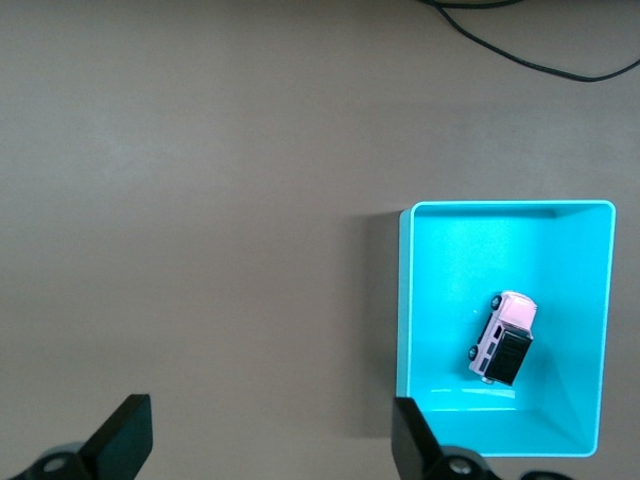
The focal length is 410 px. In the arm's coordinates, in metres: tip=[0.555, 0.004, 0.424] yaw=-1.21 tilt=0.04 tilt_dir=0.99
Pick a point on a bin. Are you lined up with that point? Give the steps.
Bin: pixel (407, 309)
Where the gripper would land: (298, 276)
Gap right in the picture: about 0.123 m
Gap up in the picture: about -0.028 m
Picture right, in the arm's axes = (cos(yaw), sin(yaw)) = (cos(-1.21), sin(-1.21)) = (0.353, -0.936)
Picture up, in the arm's axes = (-sin(yaw), cos(yaw)) = (0.936, 0.353)
Move = gap right * picture right + gap up * picture up = 0.123 * (0.353, -0.936) + (-0.028) * (0.936, 0.353) = (0.017, -0.125) m
New position = tip + move = (0.555, 0.004) + (0.017, -0.125) = (0.572, -0.121) m
Length of the move = sqrt(0.017^2 + (-0.125)^2) = 0.126 m
Lined up (within 0.02 m)? 0.126 >= 0.02, so no
